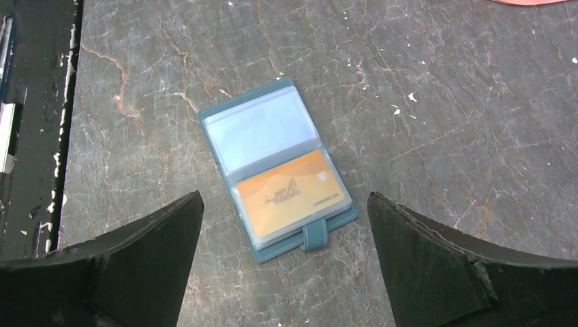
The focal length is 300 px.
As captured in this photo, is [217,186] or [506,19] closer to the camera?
[217,186]

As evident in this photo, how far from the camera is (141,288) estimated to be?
3.42 inches

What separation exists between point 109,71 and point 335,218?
10.75 inches

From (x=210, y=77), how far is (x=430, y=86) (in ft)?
0.771

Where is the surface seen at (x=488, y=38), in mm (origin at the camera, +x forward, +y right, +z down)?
(337, 232, -146)

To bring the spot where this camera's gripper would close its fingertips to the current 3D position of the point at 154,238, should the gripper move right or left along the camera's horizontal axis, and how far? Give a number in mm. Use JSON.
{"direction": "left", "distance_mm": 42}

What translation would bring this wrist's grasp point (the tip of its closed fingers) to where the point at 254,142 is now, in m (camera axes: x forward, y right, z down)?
(0.128, -0.029, -0.037)

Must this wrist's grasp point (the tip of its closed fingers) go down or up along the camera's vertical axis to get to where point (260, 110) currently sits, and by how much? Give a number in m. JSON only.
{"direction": "up", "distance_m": 0.069}

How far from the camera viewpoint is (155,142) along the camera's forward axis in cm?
28.7

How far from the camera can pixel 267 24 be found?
0.327 m

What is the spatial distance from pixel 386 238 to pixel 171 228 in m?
0.086

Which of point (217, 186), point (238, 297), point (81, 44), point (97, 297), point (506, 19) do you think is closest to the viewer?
point (97, 297)

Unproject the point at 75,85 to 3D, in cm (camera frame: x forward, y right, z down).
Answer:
(29.8, -21.7, -8.1)

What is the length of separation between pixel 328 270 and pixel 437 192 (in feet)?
0.434

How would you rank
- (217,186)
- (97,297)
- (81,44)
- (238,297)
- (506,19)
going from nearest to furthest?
(97,297), (238,297), (217,186), (81,44), (506,19)

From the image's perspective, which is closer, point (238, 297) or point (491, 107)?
point (238, 297)

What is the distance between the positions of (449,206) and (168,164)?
10.84 inches

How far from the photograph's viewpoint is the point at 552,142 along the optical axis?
0.308 m

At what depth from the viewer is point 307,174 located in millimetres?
272

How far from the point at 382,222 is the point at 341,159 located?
0.169m

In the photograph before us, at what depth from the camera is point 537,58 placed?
1.093ft

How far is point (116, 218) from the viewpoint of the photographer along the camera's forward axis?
0.879ft

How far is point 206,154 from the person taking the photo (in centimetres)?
28.7

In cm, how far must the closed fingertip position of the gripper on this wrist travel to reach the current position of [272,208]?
11.3

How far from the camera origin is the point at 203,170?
0.283 metres

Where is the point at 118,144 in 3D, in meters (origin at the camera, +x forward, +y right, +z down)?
(0.285, -0.164, -0.020)

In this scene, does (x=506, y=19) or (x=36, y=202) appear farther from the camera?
(x=506, y=19)
